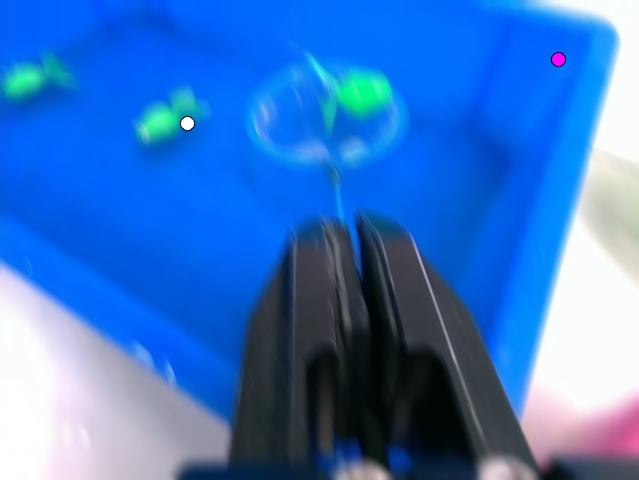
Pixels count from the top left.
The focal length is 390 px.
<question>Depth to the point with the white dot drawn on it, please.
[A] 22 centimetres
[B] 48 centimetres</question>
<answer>A</answer>
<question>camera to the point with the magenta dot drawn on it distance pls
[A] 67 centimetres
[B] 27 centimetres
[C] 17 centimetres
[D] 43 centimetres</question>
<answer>C</answer>
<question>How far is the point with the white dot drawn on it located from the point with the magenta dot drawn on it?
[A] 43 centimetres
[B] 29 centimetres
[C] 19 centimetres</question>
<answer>C</answer>
